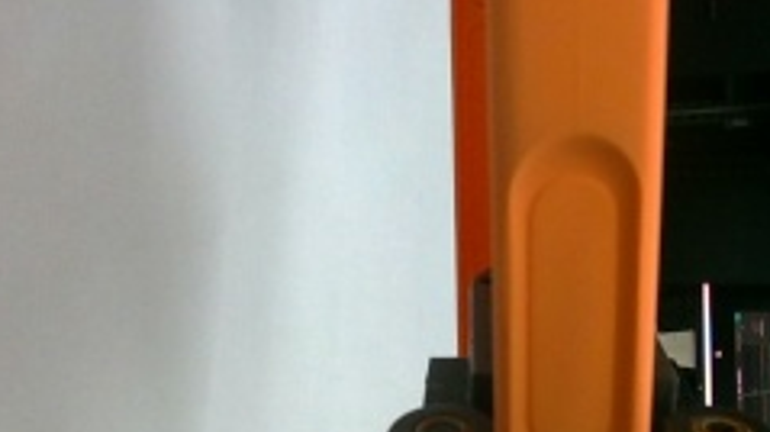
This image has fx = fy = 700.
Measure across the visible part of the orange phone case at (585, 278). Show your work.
True span ≈ 1.3 cm
Endpoints: (494, 278), (655, 278)
Span in the image = 655 − 494 = 161 px
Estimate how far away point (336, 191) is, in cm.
25.9
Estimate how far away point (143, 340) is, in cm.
16.0
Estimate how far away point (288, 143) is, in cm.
22.5
